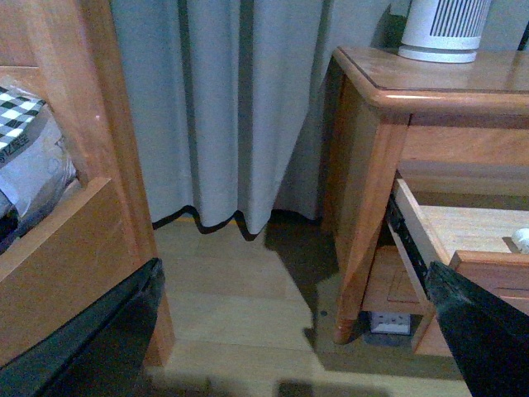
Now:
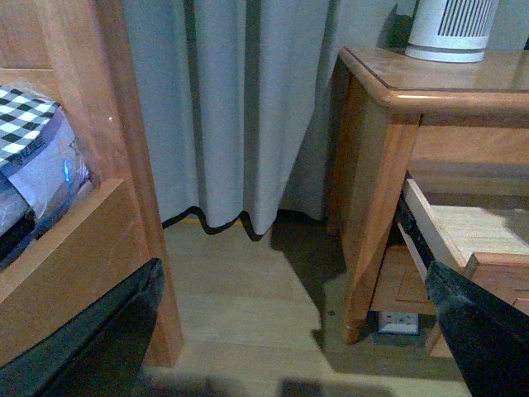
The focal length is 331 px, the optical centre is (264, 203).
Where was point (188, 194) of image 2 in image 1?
[183, 193]
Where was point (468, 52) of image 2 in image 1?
[459, 52]
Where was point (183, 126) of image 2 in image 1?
[177, 126]
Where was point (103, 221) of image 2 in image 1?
[90, 219]
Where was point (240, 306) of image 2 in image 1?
[232, 305]
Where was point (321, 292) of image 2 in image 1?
[313, 292]
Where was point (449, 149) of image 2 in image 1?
[438, 149]
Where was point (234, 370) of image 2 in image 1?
[225, 369]
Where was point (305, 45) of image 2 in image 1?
[299, 45]
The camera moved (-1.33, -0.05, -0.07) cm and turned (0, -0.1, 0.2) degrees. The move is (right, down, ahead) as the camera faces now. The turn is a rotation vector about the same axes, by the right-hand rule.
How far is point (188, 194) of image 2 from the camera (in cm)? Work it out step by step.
Same point in image 1: (183, 193)
Lens distortion: small
Corrected for the turn = (183, 193) rotated by (0, 0.1, -0.2) degrees = (184, 193)
Shift in x = 184 - 188 = -4 px, too small to triangulate
Depth by eye ≈ 92.3 cm
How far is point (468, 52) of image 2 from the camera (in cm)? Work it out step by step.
Same point in image 1: (459, 52)
Lens distortion: small
Corrected for the turn = (459, 52) rotated by (0, 0.1, -0.2) degrees = (459, 51)
Shift in x = 459 - 468 = -9 px, too small to triangulate
Depth by eye ≈ 55.4 cm
